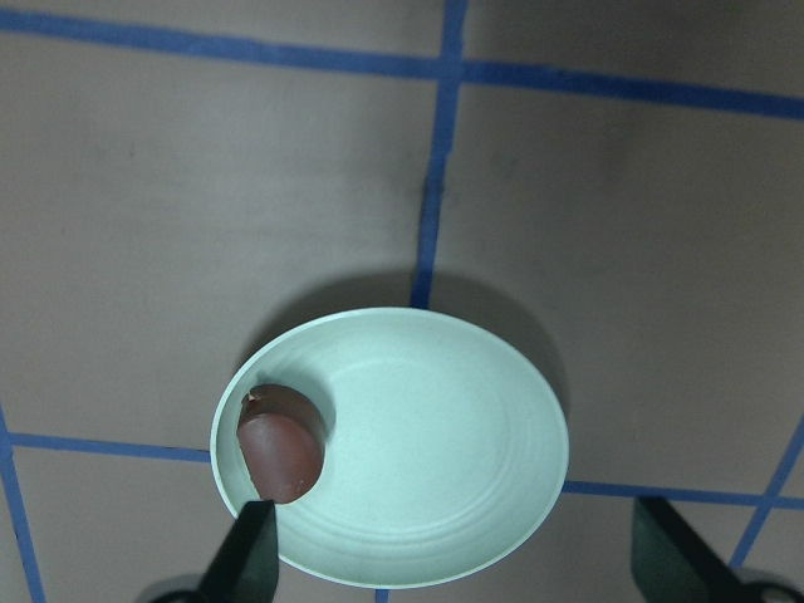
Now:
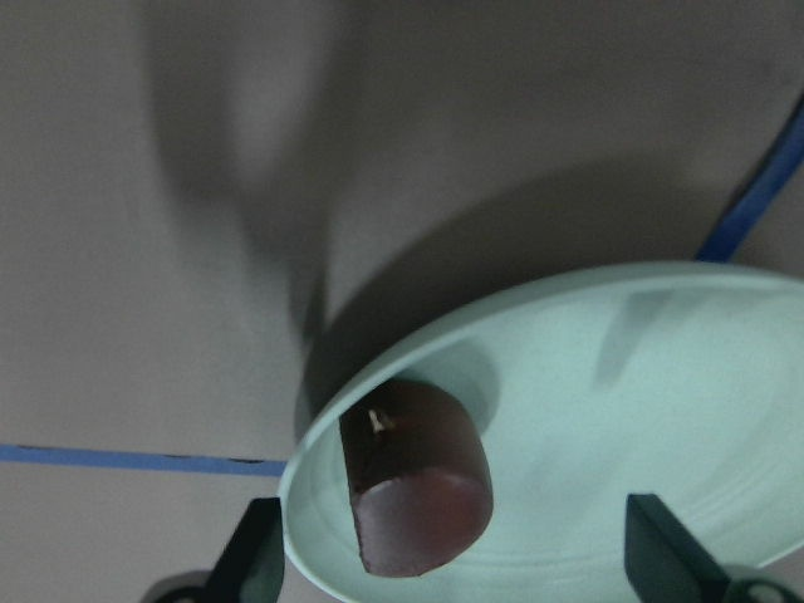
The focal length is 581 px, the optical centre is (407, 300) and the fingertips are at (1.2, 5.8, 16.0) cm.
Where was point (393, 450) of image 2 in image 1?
[260, 405]
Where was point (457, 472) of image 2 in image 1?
[297, 424]
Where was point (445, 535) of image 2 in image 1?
[292, 464]
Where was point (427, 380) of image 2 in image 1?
[290, 386]
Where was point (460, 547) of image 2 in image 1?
[304, 479]
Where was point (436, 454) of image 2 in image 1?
[285, 410]
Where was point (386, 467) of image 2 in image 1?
[255, 412]
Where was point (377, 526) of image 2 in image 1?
[251, 450]
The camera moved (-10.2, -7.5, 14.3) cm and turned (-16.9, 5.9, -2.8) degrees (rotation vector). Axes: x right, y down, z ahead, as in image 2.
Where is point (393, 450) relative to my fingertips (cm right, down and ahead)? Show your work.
Same point in image 1: (260, 405)
Lens distortion: small
Corrected for the turn = (260, 405) rotated by (16.9, -5.9, 2.8) degrees = (195, 224)
Parallax in y = 224 - 450 = -226 px
Pixels from centre = 224 - 300 = -76 px
Depth = (focal length * move down - pixels from centre * move ahead) / parallax = (581 * (-7.5) - (-76) * 14.3) / (-226) = (-4357.5 - (-1086.8)) / (-226) = -3270.7 / (-226) = 14.5 cm
Right of the camera = (x - centre x) * depth / focal length = (393 - 407) * 14.5 / 581 = -0.3 cm
Down from the camera = (y - centre y) * depth / focal length = (450 - 300) * 14.5 / 581 = 3.7 cm
Offset = (right, down, depth) - fingertips = (-0.3, 3.7, 14.5) - (1.2, 5.8, 16.0) = (-1.5, -2.1, -1.5) cm
Between the fingers? no
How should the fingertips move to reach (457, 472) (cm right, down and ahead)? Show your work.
Same point in image 1: (297, 424)
Lens distortion: small
Corrected for the turn = (297, 424) rotated by (16.9, -5.9, 2.8) degrees = (234, 244)
Parallax in y = 244 - 472 = -228 px
Pixels from centre = 244 - 300 = -56 px
Depth = (focal length * move down - pixels from centre * move ahead) / parallax = (581 * (-7.5) - (-56) * 14.3) / (-228) = (-4357.5 - (-800.8)) / (-228) = -3556.7 / (-228) = 15.6 cm
Right of the camera = (x - centre x) * depth / focal length = (457 - 407) * 15.6 / 581 = 1.3 cm
Down from the camera = (y - centre y) * depth / focal length = (472 - 300) * 15.6 / 581 = 4.6 cm
Offset = (right, down, depth) - fingertips = (1.3, 4.6, 15.6) - (1.2, 5.8, 16.0) = (0.1, -1.2, -0.4) cm
Between the fingers? maybe
